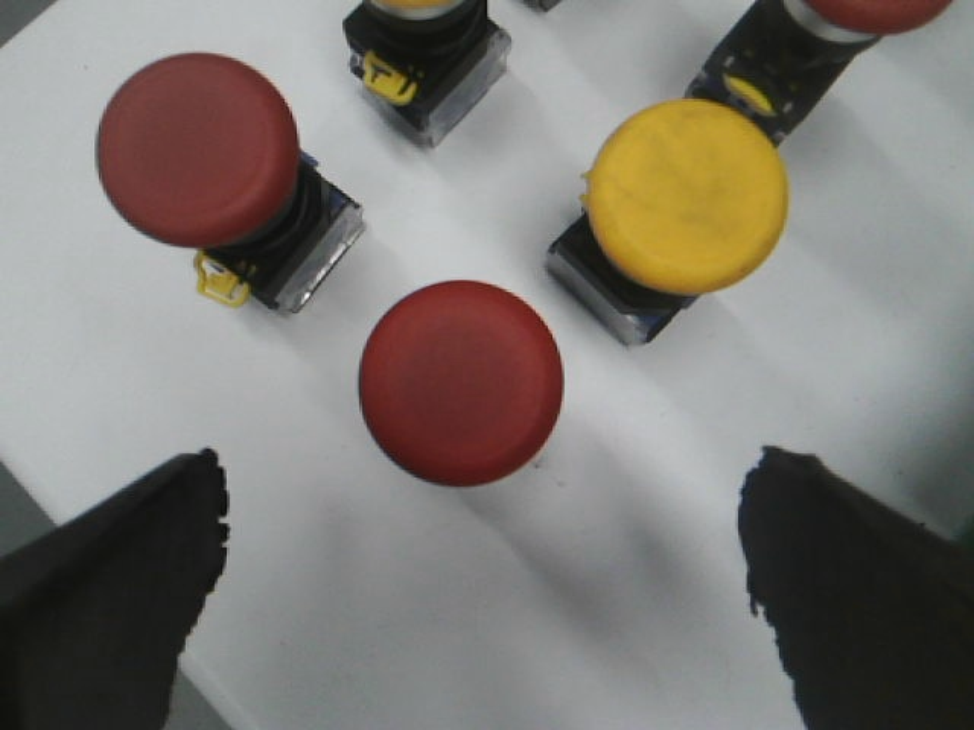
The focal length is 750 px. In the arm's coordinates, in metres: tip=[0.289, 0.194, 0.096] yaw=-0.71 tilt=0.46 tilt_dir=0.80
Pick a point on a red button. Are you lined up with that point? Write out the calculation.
Red button: pixel (461, 364)
Where the gripper would land: (466, 486)
Offset right in the image: about -0.004 m
Offset up in the image: about 0.029 m
Image right, in the arm's axes = (cos(yaw), sin(yaw)) = (cos(-0.71), sin(-0.71)) = (0.758, -0.652)
Image up, in the arm's axes = (-sin(yaw), cos(yaw)) = (0.652, 0.758)
Move = offset right * image right + offset up * image up = -0.004 * (0.758, -0.652) + 0.029 * (0.652, 0.758) = (0.016, 0.025) m
Target = tip + move = (0.289, 0.194) + (0.016, 0.025) = (0.305, 0.219) m
Distance to move = sqrt(0.016^2 + 0.025^2) = 0.030 m
Lined up (within 0.02 m)? 0.030 >= 0.02, so no
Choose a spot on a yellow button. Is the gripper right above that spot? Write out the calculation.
Yellow button: pixel (688, 181)
Where the gripper would land: (466, 486)
Offset right in the image: about 0.038 m
Offset up in the image: about 0.065 m
Image right, in the arm's axes = (cos(yaw), sin(yaw)) = (cos(-0.71), sin(-0.71)) = (0.758, -0.652)
Image up, in the arm's axes = (-sin(yaw), cos(yaw)) = (0.652, 0.758)
Move = offset right * image right + offset up * image up = 0.038 * (0.758, -0.652) + 0.065 * (0.652, 0.758) = (0.071, 0.024) m
Target = tip + move = (0.289, 0.194) + (0.071, 0.024) = (0.360, 0.218) m
Distance to move = sqrt(0.071^2 + 0.024^2) = 0.075 m
Lined up (within 0.02 m)? 0.075 >= 0.02, so no
